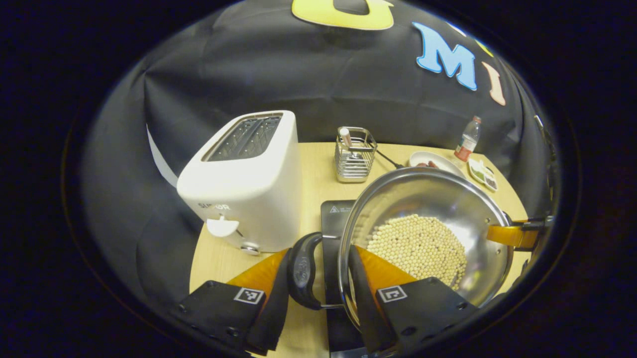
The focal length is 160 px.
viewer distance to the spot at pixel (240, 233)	16.4 cm
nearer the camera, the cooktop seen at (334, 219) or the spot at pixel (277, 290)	the spot at pixel (277, 290)
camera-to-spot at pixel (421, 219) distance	21.6 cm
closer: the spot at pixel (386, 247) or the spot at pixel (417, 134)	the spot at pixel (386, 247)
